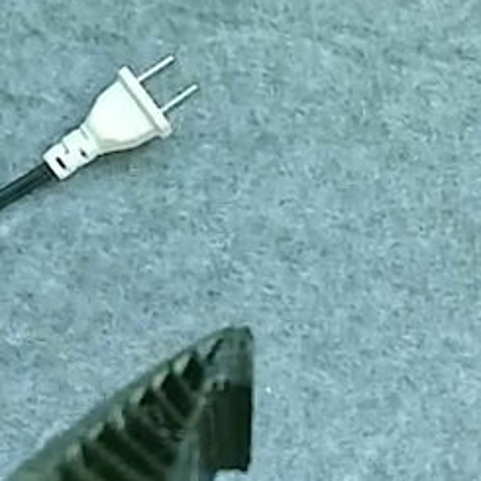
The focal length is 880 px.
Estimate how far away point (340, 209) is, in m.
0.305
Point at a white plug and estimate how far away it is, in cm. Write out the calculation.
Position in the image: (126, 116)
Endpoints: (97, 101), (144, 143)
Size in pixels = √((144 − 97)² + (143 − 101)²) = 63 px
True size ≈ 1.9 cm
Depth = focal length × true size ÷ size in pixels = 880 × 1.9 ÷ 63 = 26.5 cm
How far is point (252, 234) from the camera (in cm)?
29.5
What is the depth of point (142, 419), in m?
0.103
